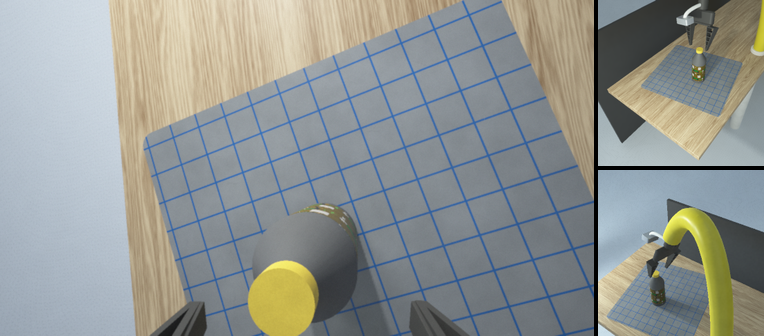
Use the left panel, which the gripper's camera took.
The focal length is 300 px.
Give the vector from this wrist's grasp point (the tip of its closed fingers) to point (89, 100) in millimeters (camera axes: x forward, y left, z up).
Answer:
(1225, 942, 368)

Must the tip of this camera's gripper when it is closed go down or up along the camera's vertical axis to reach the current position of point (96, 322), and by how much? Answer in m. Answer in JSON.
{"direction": "down", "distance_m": 0.601}

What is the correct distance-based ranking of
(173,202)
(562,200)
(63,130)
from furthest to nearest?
1. (63,130)
2. (173,202)
3. (562,200)

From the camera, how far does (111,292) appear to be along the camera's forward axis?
1.276 metres

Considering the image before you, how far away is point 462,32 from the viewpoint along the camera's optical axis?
0.295 m

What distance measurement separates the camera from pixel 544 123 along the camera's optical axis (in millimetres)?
276

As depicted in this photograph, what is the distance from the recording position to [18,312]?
1.363 meters

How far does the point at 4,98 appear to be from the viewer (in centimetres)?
145.0

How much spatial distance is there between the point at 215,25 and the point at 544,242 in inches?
15.85

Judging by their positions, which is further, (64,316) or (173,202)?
(64,316)

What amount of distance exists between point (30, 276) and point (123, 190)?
61.0 centimetres

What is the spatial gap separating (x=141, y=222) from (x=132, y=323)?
1181mm

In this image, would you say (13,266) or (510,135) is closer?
(510,135)

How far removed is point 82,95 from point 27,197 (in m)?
0.542

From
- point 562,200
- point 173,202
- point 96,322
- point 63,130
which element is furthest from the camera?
point 63,130

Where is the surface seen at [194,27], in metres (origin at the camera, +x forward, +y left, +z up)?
(0.354, 0.120, 0.167)

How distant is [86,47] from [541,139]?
1.701 metres

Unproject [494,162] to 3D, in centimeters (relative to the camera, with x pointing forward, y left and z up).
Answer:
(28.3, -18.6, 0.6)

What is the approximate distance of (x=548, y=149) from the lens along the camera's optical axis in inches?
10.81

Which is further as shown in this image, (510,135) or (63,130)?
(63,130)

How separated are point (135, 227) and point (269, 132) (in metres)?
0.197

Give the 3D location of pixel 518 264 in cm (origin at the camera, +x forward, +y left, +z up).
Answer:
(27.4, -20.2, -8.8)

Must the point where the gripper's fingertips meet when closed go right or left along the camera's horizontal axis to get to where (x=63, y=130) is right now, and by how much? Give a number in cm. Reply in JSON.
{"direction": "left", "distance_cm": 107.0}

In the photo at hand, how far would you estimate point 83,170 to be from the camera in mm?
1338

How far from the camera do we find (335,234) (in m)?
0.177

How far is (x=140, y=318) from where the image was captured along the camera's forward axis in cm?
34.6

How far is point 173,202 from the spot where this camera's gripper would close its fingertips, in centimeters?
26.3
